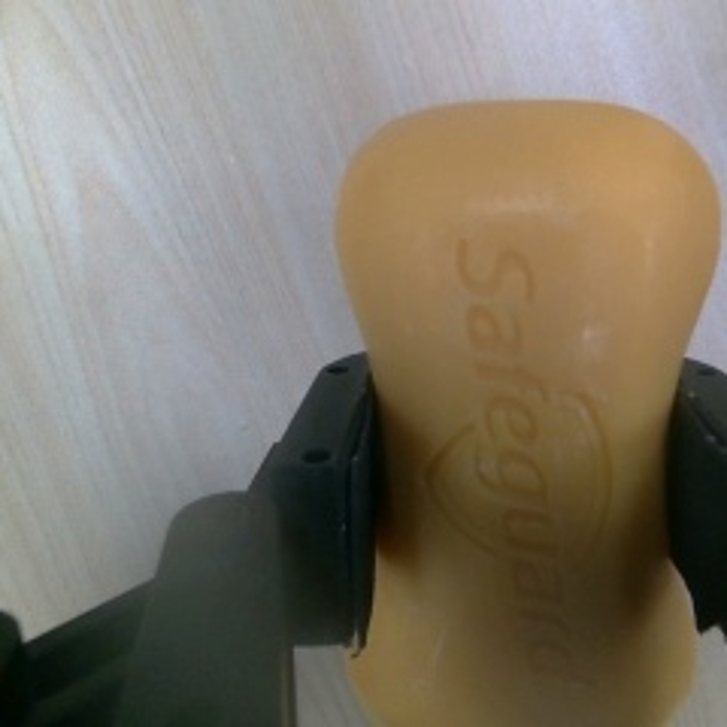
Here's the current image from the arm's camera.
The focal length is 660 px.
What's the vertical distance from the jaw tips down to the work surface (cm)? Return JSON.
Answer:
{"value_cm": 3.2}
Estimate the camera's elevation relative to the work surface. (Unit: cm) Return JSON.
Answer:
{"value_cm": 14.2}
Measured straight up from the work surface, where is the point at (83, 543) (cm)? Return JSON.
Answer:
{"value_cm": 0.0}
